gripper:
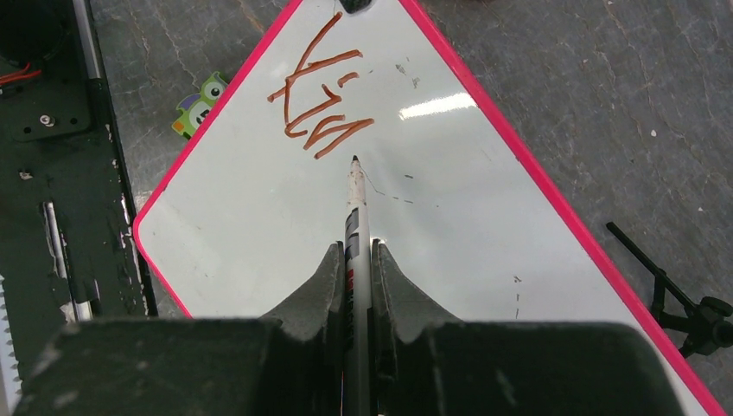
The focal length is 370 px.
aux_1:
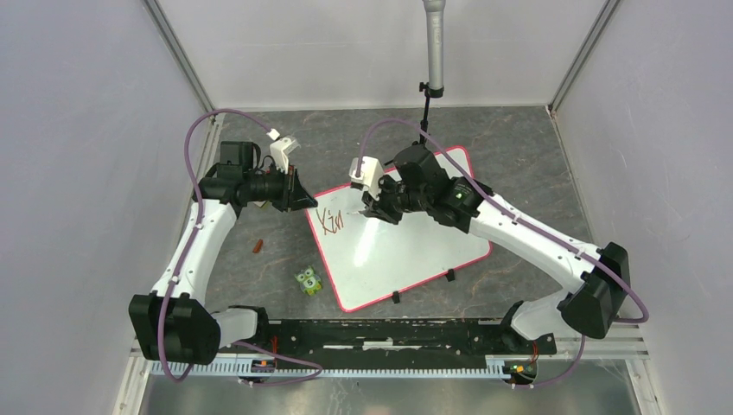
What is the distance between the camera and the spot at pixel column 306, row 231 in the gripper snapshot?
The depth is 236 mm.
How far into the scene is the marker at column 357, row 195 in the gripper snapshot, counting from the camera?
It's 160 mm away.
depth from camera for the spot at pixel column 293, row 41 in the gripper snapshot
Close to 204 mm.
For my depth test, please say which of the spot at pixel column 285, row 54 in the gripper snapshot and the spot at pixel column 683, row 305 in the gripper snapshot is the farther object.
Farther: the spot at pixel column 683, row 305 in the gripper snapshot
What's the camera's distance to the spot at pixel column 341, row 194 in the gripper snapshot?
About 218 mm.
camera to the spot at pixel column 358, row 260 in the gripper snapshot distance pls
Close to 118 mm.
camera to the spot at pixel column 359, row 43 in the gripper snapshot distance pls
Looks like 189 mm.
